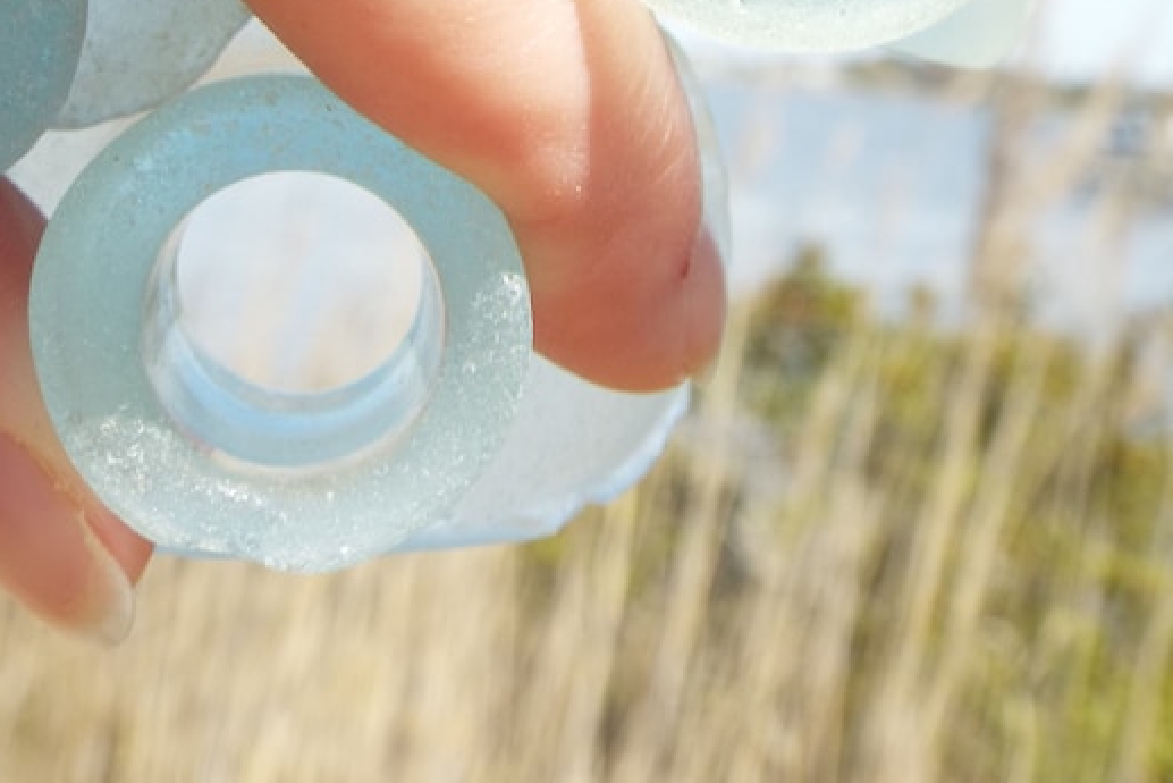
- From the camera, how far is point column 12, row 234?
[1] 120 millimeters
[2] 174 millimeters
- 2
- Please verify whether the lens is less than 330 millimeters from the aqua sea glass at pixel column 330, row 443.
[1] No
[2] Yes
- 2
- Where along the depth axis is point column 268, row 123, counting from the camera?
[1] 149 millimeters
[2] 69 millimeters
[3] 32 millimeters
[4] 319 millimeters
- 1
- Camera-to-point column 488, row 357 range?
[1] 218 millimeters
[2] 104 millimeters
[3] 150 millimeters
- 3
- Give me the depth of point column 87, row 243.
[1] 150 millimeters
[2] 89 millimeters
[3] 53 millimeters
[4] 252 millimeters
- 1
